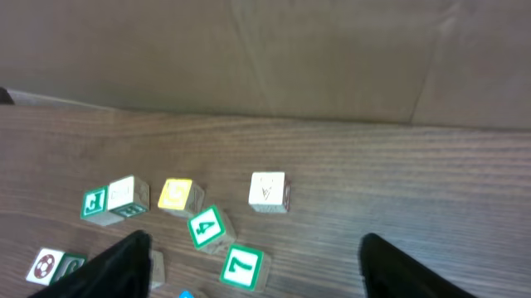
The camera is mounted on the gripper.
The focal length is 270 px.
Were the plain pale cube at (270, 183) and the pale patterned cube at (128, 205) swapped, would the camera then see the plain pale cube at (270, 183) to the left or right of the pale patterned cube at (128, 205)? Left
Suppose the pale patterned cube at (128, 205) stays put and the gripper edges right from the camera's view. Does the gap between them shrink? No
